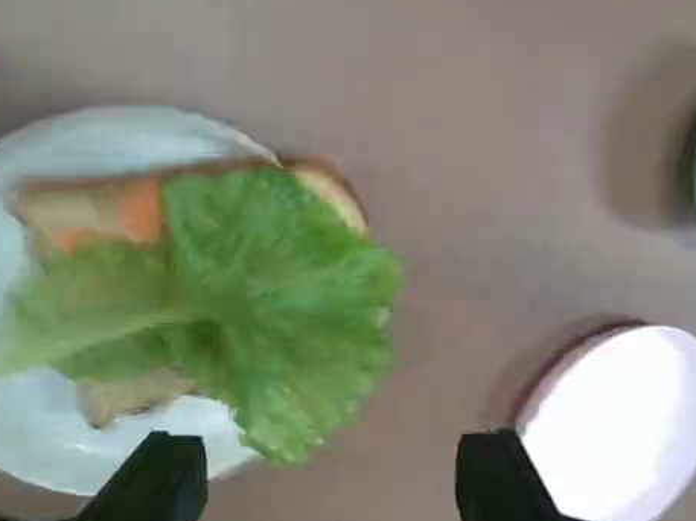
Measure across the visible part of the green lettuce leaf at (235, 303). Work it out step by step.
Physical span ≈ 14.0 cm
Edges: (73, 254), (391, 350)
Apparent span = √((391 - 73)² + (350 - 254)²) = 332 px
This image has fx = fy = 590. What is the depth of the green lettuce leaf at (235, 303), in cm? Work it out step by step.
Distance from the camera = focal length · physical span / apparent span = 590 · 14.0 / 332 = 24.9 cm
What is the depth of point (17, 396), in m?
0.26
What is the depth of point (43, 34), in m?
0.24
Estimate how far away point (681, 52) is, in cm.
35.6
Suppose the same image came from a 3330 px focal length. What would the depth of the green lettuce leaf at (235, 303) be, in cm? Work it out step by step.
Distance from the camera = focal length · physical span / apparent span = 3330 · 14.0 / 332 = 140.4 cm
